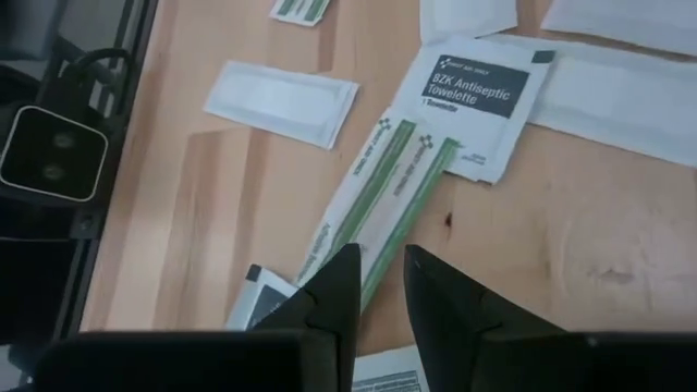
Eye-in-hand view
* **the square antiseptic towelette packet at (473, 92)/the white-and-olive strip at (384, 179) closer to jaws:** The white-and-olive strip.
